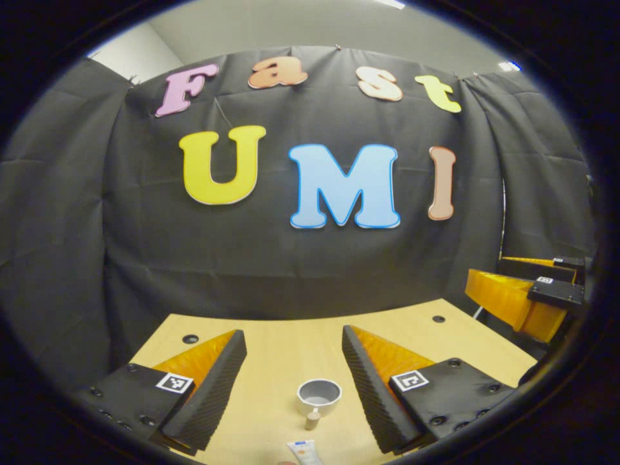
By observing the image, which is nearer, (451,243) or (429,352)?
(429,352)

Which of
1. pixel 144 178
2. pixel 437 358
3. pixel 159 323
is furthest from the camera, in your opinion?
pixel 159 323

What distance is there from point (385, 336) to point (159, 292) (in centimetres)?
99.1

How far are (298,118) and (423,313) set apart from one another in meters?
1.055

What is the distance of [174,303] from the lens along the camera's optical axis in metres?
0.761

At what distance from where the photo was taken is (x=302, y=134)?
70.7cm

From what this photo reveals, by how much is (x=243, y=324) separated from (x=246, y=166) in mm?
678

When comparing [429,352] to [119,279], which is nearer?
[429,352]

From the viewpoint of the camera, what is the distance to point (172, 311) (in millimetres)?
764

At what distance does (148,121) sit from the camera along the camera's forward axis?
62.7 cm

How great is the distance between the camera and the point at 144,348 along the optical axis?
40.5 cm

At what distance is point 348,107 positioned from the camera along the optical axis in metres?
0.698

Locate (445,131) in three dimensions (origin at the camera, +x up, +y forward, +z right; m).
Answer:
(0.567, 0.743, 0.685)

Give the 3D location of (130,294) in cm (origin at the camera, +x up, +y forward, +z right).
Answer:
(-36.8, 72.2, -92.9)

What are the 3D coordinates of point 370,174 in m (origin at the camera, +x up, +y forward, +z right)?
(0.255, 0.745, 0.235)

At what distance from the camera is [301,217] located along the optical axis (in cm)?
75.1

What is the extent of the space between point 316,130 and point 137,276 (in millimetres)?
1099

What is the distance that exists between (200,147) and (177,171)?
146mm

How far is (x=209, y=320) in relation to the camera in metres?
0.679

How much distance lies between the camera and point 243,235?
750 millimetres

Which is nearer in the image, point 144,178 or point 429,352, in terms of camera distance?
point 429,352

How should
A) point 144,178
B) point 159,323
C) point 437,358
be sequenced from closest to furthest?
point 437,358 → point 144,178 → point 159,323

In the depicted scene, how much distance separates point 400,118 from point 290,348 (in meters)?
1.101
